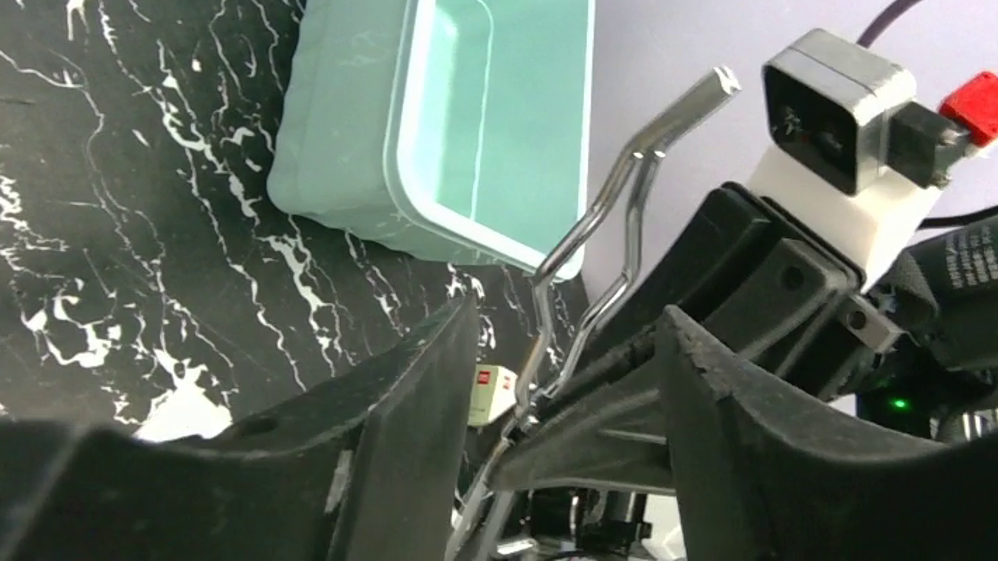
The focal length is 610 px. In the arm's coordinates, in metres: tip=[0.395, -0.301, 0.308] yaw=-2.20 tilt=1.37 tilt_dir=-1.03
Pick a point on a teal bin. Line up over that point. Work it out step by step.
Teal bin: pixel (434, 139)
Where the gripper would land: (2, 335)
Gap right in the picture ≈ 0.279 m
Gap up in the picture ≈ 0.199 m
Picture right, in the arm's axes = (cos(yaw), sin(yaw)) = (cos(-2.20), sin(-2.20)) = (-0.589, -0.808)
Picture up, in the arm's axes = (-sin(yaw), cos(yaw)) = (0.808, -0.589)
Move = gap right × picture right + gap up × picture up = 0.279 × (-0.589, -0.808) + 0.199 × (0.808, -0.589) = (-0.004, -0.343) m
Goal = tip + move = (0.395, -0.301) + (-0.004, -0.343) = (0.391, -0.644) m
Distance to move = √((-0.004)² + (-0.343)²) = 0.343 m
Already lined up (within 0.02 m)? 0.343 ≥ 0.02, so no
